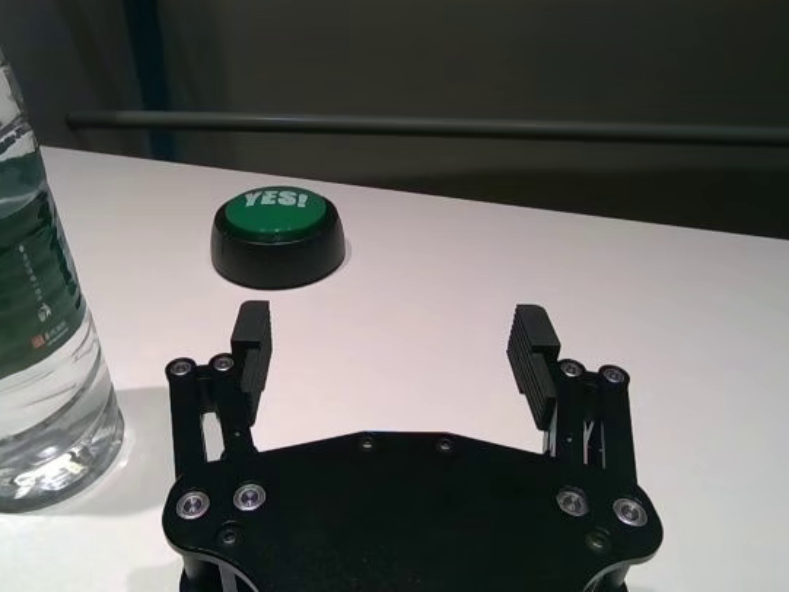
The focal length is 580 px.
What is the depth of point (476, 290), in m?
0.346
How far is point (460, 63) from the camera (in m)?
0.866
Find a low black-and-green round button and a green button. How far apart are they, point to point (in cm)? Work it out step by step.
Low black-and-green round button: pixel (277, 235), depth ≈ 34.1 cm
Green button: pixel (260, 212), depth ≈ 35.6 cm
Difference in the image plane ≈ 2.0 cm
Depth difference = 35.6 − 34.1 = 1.5 cm
Distance = √(difference in the image plane² + depth difference²) = √(2.0² + 1.5²) = 2.5 cm
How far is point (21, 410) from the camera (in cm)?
19.7
